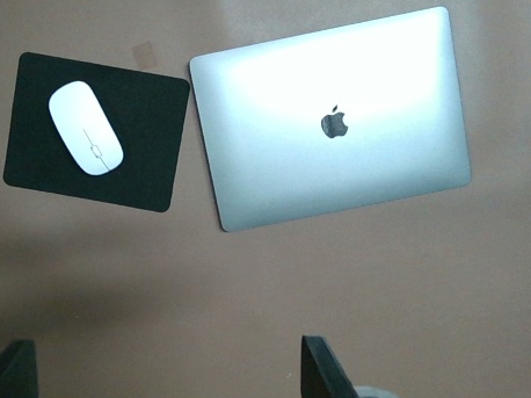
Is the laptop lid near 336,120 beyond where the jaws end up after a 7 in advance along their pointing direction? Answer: yes
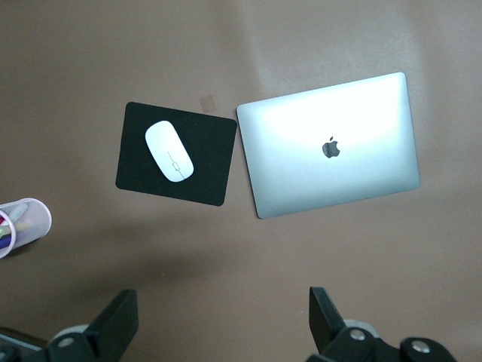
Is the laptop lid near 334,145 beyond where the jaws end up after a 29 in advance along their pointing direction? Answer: no
